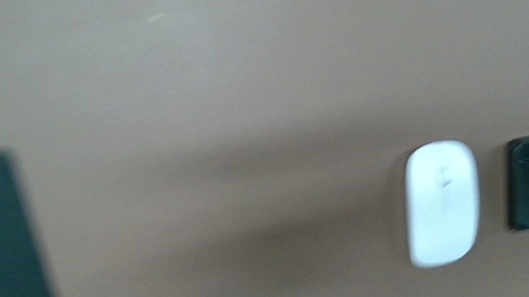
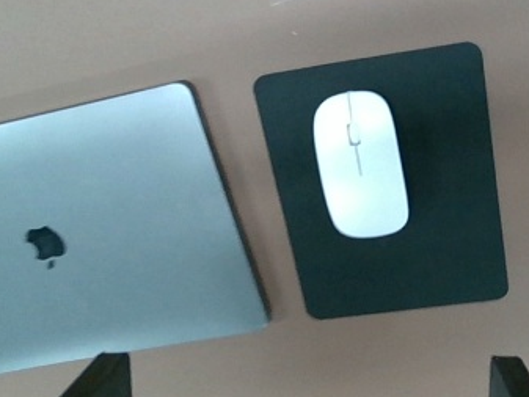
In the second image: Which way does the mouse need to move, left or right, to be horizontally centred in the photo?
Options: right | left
left
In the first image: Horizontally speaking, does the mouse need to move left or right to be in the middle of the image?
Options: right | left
left
